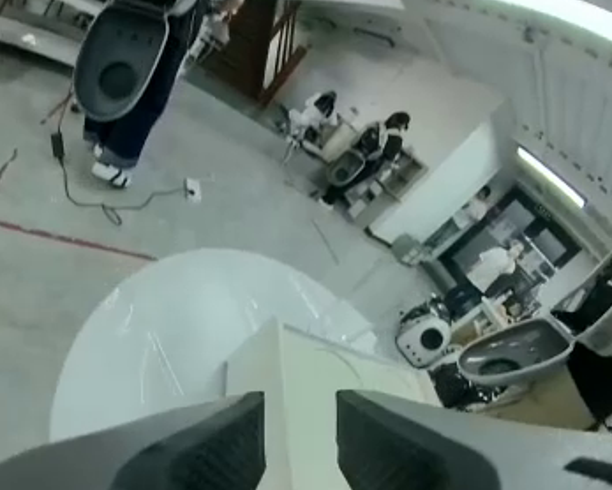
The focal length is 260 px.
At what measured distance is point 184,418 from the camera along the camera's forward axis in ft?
0.244

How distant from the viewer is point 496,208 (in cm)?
463.9

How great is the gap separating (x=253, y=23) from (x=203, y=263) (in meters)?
5.391

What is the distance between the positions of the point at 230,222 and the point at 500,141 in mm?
4232

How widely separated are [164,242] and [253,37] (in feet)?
15.396

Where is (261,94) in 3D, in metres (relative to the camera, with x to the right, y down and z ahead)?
(-0.799, -2.788, 4.559)

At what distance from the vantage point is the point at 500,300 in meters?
2.073

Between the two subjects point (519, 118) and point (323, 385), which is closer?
point (323, 385)

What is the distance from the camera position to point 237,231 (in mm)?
1685

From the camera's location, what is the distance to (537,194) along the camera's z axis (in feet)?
13.582

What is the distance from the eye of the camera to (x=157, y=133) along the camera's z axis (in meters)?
1.888

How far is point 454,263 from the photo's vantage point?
489.4cm

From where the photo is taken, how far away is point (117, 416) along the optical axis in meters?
0.131

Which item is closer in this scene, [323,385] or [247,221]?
[323,385]

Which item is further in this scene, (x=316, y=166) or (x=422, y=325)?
(x=316, y=166)

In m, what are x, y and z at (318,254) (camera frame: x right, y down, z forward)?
(0.106, 0.082, 2.265)

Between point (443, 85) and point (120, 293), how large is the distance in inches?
184.29

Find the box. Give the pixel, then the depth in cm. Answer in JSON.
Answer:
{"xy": [311, 369], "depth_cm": 20.4}
